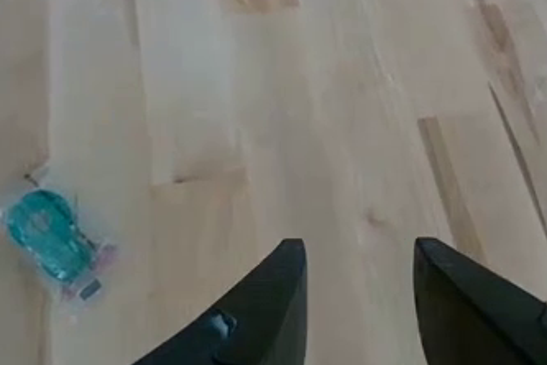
The distance from the camera to the teal candy @ (46, 234) is nine inches.
